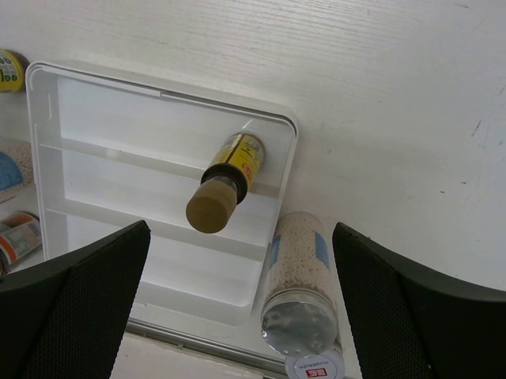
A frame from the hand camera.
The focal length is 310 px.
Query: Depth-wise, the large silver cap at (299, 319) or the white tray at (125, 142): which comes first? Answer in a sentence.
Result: When the large silver cap at (299, 319) and the white tray at (125, 142) are compared by distance to the camera, the closer is the large silver cap.
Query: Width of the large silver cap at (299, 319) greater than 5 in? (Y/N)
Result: N
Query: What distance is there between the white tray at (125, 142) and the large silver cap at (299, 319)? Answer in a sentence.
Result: The white tray at (125, 142) and the large silver cap at (299, 319) sit about 10.4 in from each other.
